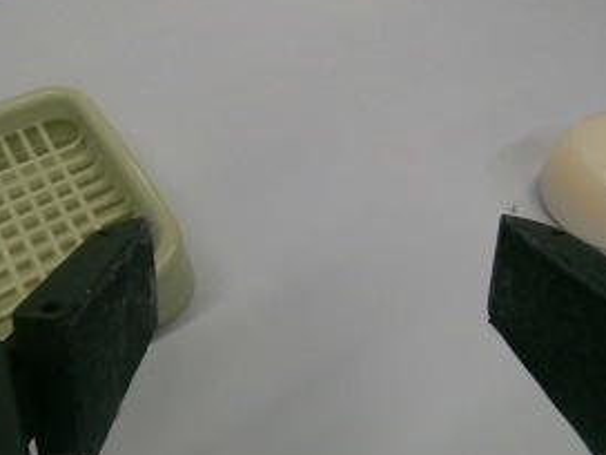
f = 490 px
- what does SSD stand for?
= Solid-state drive
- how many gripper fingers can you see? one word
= Two
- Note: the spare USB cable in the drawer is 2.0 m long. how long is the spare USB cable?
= 2.0 m
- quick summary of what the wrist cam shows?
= Dark gripper fingers over a plain white surface, with part of a pale green tray with a grid base on the left and a rounded cream object at the right edge.
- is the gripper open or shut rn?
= Open
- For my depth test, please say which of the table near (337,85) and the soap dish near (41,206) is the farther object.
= table
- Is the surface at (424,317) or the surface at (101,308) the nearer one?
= surface at (101,308)
